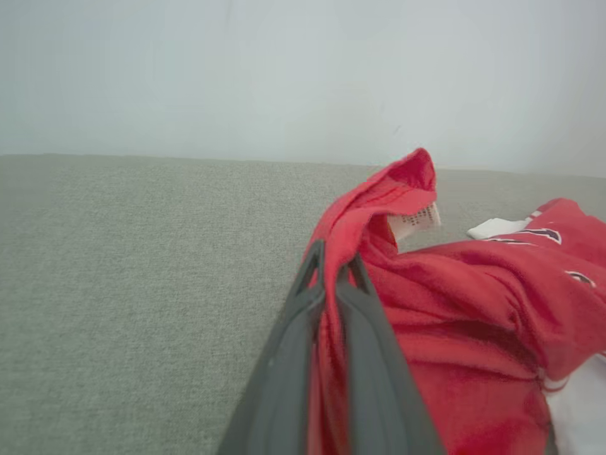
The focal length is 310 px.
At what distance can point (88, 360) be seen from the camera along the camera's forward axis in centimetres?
15.4

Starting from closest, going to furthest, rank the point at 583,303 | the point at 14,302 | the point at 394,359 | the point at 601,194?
the point at 394,359 < the point at 583,303 < the point at 14,302 < the point at 601,194

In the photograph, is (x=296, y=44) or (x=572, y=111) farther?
(x=572, y=111)

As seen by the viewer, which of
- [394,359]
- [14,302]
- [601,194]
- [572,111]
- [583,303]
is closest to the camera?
[394,359]

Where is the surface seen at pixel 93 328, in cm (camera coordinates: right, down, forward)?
(-11.4, 5.5, 16.8)

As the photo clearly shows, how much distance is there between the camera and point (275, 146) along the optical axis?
1.669 feet

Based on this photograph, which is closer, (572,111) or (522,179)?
(522,179)

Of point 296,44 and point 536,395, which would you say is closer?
point 536,395

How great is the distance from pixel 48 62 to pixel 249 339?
468mm

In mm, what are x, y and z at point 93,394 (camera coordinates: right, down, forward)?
(-98, 78, 143)

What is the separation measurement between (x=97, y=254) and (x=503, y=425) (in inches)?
10.13

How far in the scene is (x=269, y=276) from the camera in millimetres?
206

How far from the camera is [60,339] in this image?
162 mm

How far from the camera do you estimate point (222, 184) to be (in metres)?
0.30

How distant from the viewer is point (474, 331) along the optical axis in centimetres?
13.0

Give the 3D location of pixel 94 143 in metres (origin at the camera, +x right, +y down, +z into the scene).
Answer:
(-0.307, -0.123, 0.470)

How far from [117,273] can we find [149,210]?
7.1cm

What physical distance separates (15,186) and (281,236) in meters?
0.24

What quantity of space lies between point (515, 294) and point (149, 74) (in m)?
0.49

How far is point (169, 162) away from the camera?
1.140 feet

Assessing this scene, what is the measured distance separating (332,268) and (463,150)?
1.874ft

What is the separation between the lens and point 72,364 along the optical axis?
0.499 feet

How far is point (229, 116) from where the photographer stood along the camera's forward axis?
474 millimetres
